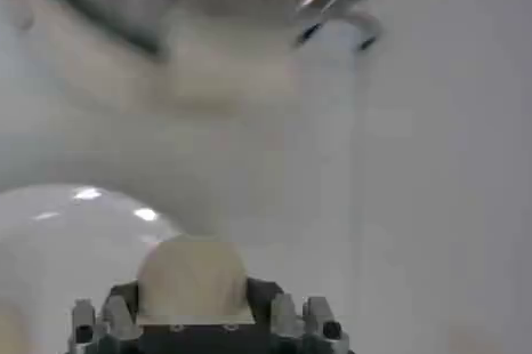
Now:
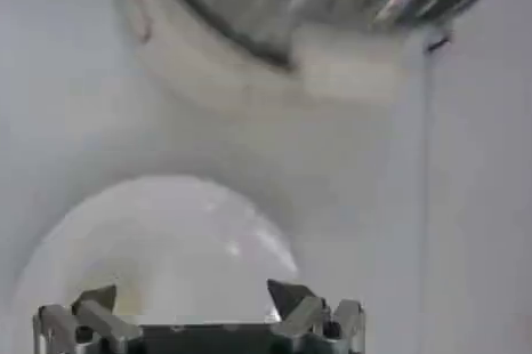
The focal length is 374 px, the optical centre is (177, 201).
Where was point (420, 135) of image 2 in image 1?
[349, 134]
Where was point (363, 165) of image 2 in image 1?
[289, 166]
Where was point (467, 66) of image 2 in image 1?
[396, 64]
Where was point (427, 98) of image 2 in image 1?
[356, 96]
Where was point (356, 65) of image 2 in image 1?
[240, 57]
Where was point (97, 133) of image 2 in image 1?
out of view
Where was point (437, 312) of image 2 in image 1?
[366, 317]
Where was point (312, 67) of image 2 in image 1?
[185, 59]
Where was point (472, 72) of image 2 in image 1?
[400, 70]
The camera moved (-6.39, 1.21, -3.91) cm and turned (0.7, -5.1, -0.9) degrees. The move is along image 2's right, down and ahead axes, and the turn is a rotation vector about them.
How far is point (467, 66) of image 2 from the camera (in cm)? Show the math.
In image 1: (396, 64)
Lens distortion: too large to triangulate
Depth ~ 54.7 cm
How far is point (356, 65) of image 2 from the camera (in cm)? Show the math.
In image 1: (240, 57)
Lens distortion: small
With the camera's turn undone = (240, 57) rotated by (-0.7, 5.1, 0.9) degrees = (277, 61)
Disparity in x = 277 - 356 = -79 px
Pixels from centre = 277 - 177 = 100 px
Depth = (focal length * move right - pixels from centre * move ahead) / disparity = (374 * (-6.39) - 100 * (-3.91)) / (-79) = (-2389.86 - (-391)) / (-79) = -1998.86 / (-79) = 25.3 cm
